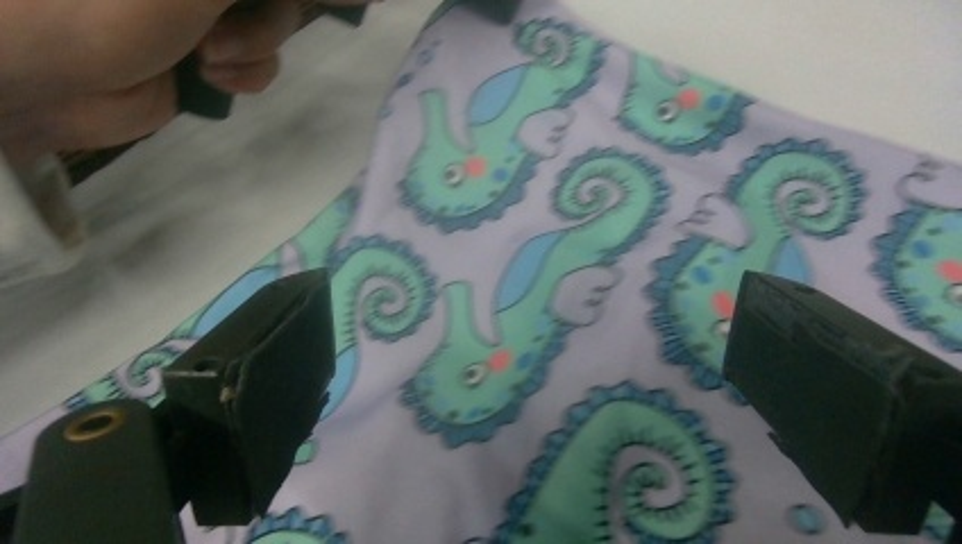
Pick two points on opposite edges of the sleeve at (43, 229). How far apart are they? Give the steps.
Real size: about 4.1 cm
Opposite edges: (43, 159), (43, 275)
Size in the image = 275 - 159 = 116 px
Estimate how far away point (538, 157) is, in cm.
20.2
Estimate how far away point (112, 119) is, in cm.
16.5
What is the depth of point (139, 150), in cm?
25.7
